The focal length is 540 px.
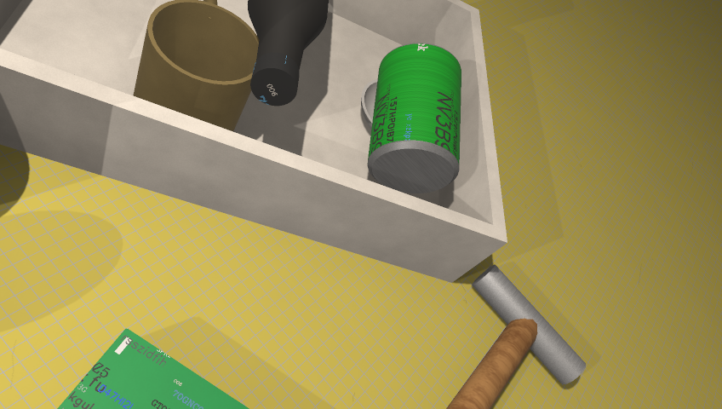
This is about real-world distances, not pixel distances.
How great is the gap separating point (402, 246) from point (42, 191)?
253 mm

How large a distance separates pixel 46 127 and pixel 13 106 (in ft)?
0.069

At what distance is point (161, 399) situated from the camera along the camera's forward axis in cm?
29.1

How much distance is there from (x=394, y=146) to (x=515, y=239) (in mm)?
194

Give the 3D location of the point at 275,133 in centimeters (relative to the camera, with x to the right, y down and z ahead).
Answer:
(-7.3, -6.1, 46.2)

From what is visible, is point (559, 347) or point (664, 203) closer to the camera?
point (559, 347)

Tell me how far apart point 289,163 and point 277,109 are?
136 millimetres

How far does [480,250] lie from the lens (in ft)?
1.389

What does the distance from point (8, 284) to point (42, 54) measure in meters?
0.181

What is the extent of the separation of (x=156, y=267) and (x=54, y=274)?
58mm

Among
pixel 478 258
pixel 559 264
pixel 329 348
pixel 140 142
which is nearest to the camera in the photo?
pixel 140 142

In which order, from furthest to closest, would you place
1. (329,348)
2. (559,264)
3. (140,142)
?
1. (559,264)
2. (329,348)
3. (140,142)

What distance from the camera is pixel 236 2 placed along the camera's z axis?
52.8 centimetres

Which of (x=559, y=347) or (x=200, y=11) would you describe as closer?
(x=200, y=11)

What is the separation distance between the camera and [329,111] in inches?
19.95

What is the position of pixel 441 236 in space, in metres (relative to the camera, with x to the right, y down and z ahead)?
(0.061, 0.024, 0.411)

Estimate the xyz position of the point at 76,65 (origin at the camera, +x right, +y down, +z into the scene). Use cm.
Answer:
(-21.4, -10.5, 40.8)

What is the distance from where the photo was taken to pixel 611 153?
71.3 centimetres

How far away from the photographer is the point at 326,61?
54.3 centimetres

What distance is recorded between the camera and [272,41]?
358mm

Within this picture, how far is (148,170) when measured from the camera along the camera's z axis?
36.7 cm

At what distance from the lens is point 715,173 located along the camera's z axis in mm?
826
